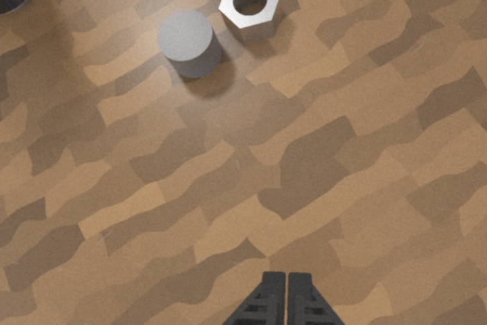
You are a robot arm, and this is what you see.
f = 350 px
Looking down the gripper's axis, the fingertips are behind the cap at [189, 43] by 12.7 centimetres.
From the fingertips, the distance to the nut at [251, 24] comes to 15.5 centimetres.
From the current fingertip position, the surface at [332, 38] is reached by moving 2.4 centimetres right, 6.3 centimetres up and 14.8 centimetres forward.
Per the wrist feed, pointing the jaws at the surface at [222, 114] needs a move up.
